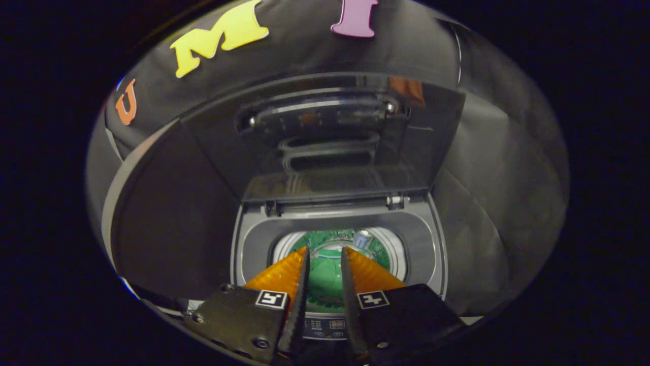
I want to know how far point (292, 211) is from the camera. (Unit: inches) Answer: 10.5 in
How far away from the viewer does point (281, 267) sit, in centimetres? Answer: 9.7 cm
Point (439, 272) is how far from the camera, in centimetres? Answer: 17.4 cm
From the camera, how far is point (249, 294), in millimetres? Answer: 56 mm
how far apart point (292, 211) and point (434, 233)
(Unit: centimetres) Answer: 24.0 cm
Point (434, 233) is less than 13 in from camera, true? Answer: yep
